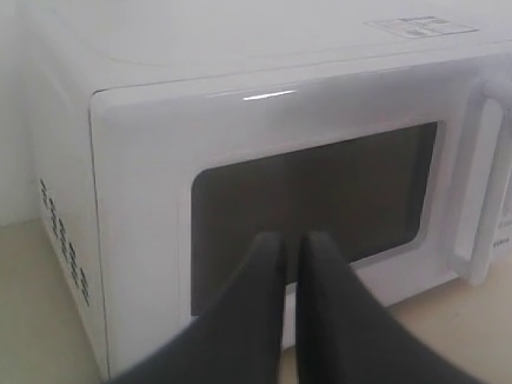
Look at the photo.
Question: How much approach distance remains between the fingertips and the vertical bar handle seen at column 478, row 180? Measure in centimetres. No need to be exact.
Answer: The axial distance from the jaws to the vertical bar handle seen at column 478, row 180 is 37 cm.

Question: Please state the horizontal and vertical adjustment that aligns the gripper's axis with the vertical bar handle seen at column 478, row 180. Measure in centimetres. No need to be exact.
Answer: Aligning the claw with the vertical bar handle seen at column 478, row 180 in the gripper's own frame takes 16 cm to the right and 14 cm down.

